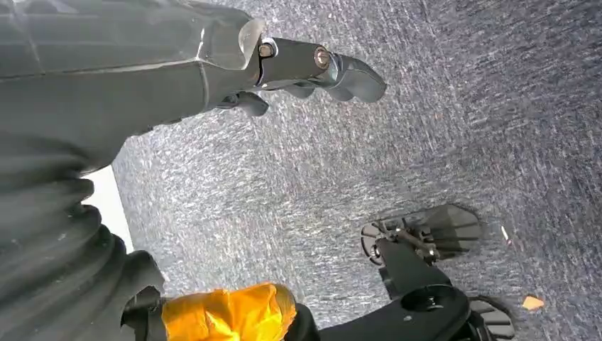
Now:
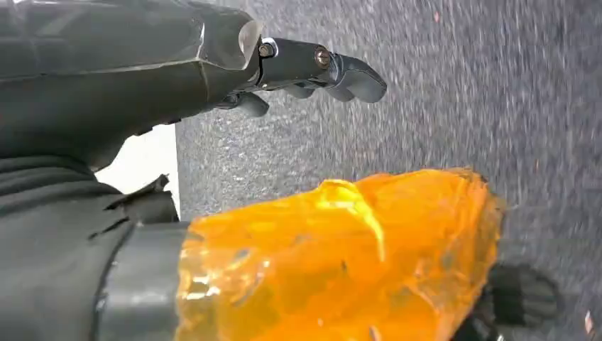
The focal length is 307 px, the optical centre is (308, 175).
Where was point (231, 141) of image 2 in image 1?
[174, 170]
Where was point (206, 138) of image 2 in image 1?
[150, 175]
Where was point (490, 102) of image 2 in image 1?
[389, 76]
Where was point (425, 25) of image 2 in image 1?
[323, 25]
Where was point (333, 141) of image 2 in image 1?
[270, 143]
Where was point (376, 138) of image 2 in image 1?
[307, 130]
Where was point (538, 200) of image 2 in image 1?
[444, 145]
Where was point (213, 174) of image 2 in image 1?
[163, 208]
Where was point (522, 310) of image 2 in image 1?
[458, 240]
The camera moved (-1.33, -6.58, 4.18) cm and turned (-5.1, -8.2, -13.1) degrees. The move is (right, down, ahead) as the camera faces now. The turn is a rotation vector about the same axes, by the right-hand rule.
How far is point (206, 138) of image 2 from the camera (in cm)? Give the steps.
Same point in image 1: (150, 175)
Lens distortion: small
Corrected for the turn = (150, 175) rotated by (5.1, 8.2, 13.1) degrees = (208, 119)
Shift in y = 119 - 138 = -19 px
Pixels from centre = 119 - 175 = -56 px
Depth = (focal length * move down - pixels from centre * move ahead) / shift = (307 * (-6.58) - (-56) * 4.18) / (-19) = (-2020.06 - (-234.08)) / (-19) = -1785.98 / (-19) = 94.0 cm
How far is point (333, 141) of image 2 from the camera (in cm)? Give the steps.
Same point in image 1: (270, 143)
Lens distortion: small
Corrected for the turn = (270, 143) rotated by (5.1, 8.2, 13.1) degrees = (325, 113)
Shift in y = 113 - 141 = -28 px
Pixels from centre = 113 - 175 = -62 px
Depth = (focal length * move down - pixels from centre * move ahead) / shift = (307 * (-6.58) - (-62) * 4.18) / (-28) = (-2020.06 - (-259.16)) / (-28) = -1760.9 / (-28) = 62.9 cm
